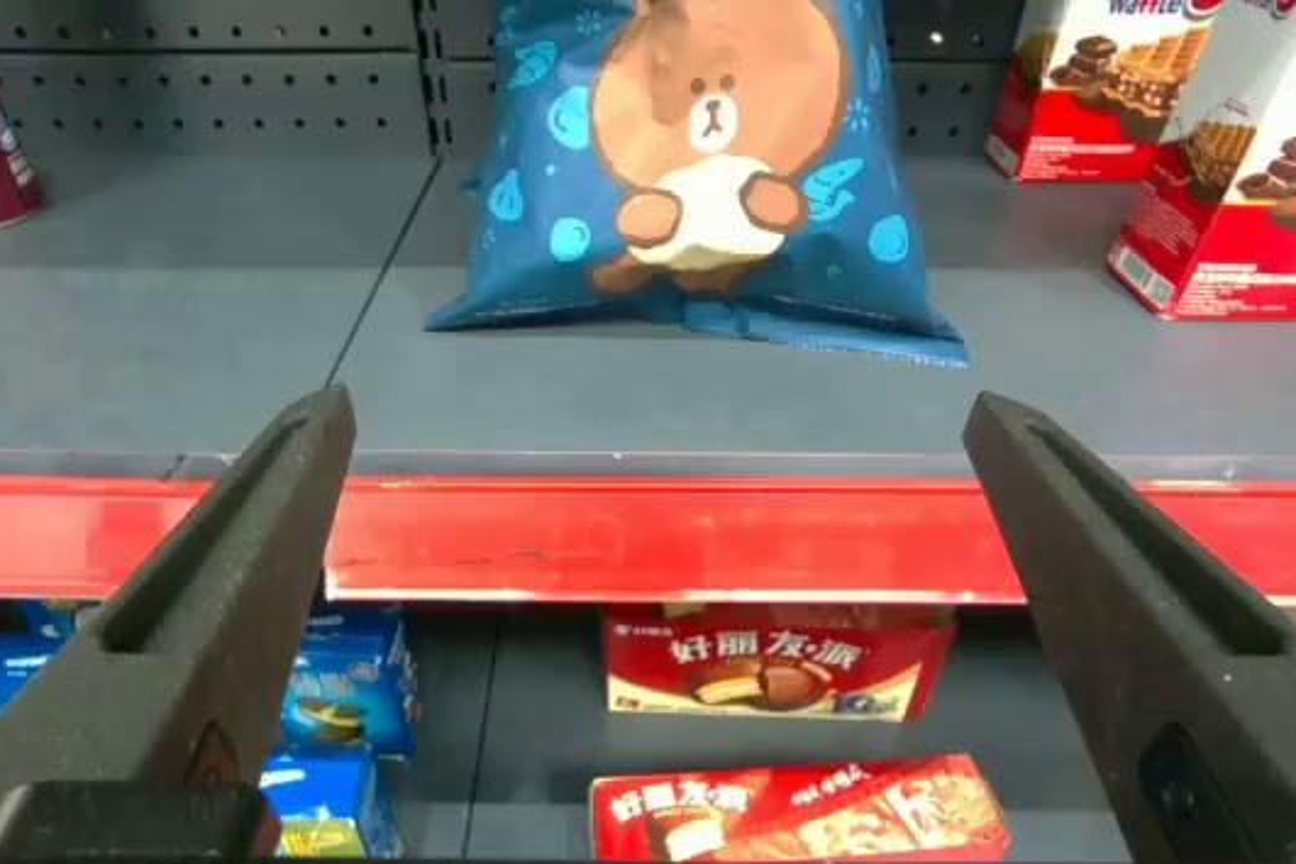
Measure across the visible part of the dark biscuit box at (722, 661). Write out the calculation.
Actual span: about 25.2 cm
Opposite edges: (605, 660), (940, 664)
Apparent span = sqrt((940 - 605)^2 + (664 - 660)^2) = 335 px
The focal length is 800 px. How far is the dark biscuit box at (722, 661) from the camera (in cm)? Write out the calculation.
Distance from the camera = focal length * actual span / apparent span = 800 * 25.2 / 335 = 60.2 cm
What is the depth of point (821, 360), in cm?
30.9
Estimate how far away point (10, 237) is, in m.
0.39
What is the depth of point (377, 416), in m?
0.28
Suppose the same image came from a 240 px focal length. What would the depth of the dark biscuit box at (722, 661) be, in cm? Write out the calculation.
Distance from the camera = focal length * actual span / apparent span = 240 * 25.2 / 335 = 18.1 cm
